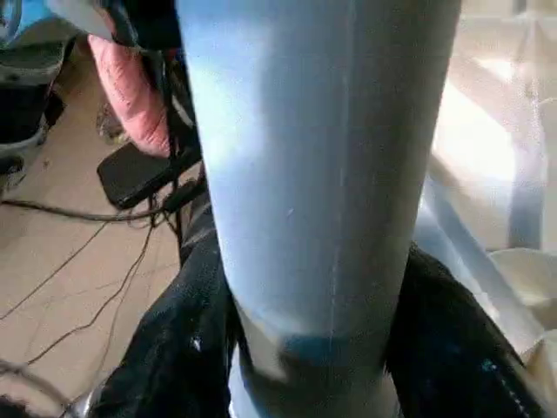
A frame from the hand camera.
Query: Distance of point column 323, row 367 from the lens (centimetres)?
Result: 7.3
